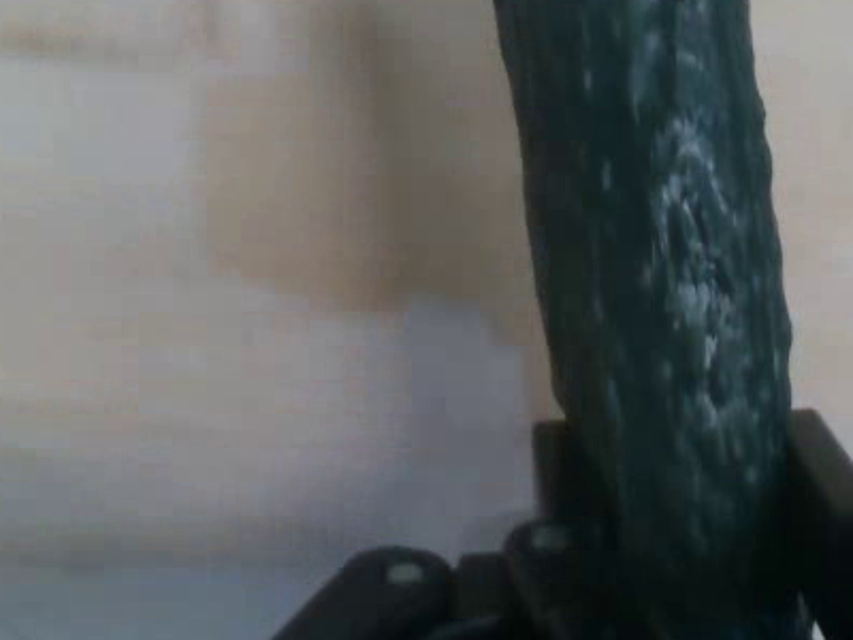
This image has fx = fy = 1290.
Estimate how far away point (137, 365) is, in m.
0.243
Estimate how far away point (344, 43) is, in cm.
25.4
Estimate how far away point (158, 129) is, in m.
0.248
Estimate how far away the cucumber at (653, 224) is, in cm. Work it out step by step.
Physical size ≈ 3.2 cm
Opposite edges: (531, 245), (773, 204)
Apparent size = √((773 − 531)² + (245 − 204)²) = 245 px
Distance from the camera = focal length × physical size / apparent size = 1290 × 3.2 / 245 = 16.8 cm
